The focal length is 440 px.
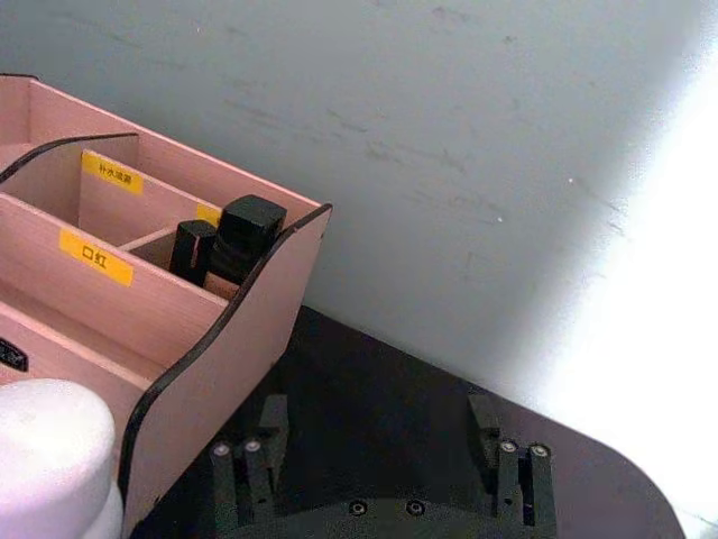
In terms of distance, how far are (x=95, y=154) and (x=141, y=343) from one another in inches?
5.43

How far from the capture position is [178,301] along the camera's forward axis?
238 mm

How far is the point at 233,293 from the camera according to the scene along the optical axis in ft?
0.823

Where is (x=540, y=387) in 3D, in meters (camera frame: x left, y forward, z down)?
(-0.179, 0.428, 0.115)

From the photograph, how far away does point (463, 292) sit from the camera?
416 millimetres

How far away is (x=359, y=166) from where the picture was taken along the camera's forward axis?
1.315 feet

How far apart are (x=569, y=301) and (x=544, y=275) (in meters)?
0.033

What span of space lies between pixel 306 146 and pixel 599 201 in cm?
25.5

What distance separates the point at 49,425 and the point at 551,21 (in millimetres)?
377

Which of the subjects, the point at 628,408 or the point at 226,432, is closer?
the point at 226,432

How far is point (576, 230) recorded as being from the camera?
369 mm

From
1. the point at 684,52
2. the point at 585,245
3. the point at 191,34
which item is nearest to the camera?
the point at 684,52

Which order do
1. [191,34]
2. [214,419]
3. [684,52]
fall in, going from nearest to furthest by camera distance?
[214,419]
[684,52]
[191,34]

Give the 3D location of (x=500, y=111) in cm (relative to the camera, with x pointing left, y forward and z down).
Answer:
(-11.6, 35.3, -12.7)

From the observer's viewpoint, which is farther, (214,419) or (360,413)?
(360,413)

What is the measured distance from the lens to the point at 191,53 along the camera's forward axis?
1.332 ft

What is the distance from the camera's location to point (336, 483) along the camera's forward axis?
28.1 cm

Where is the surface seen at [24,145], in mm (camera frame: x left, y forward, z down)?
(281, 371, -105)

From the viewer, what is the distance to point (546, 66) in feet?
1.093

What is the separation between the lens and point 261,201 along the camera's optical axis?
0.261m

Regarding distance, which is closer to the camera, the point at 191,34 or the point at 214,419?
the point at 214,419

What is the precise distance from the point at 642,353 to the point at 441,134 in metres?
0.263

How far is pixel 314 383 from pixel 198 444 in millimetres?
114
